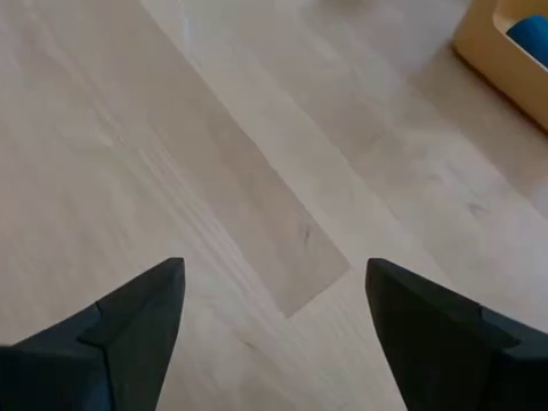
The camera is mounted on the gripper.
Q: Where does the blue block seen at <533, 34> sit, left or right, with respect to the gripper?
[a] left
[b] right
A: b
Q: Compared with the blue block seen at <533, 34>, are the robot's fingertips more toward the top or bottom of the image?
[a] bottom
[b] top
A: a
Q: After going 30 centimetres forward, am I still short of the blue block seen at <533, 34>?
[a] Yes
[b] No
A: b
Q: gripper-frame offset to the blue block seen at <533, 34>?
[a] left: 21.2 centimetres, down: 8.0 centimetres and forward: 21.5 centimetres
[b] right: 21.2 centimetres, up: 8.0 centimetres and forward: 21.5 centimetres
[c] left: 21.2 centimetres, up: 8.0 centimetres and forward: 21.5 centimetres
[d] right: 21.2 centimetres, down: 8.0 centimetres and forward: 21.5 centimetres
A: b
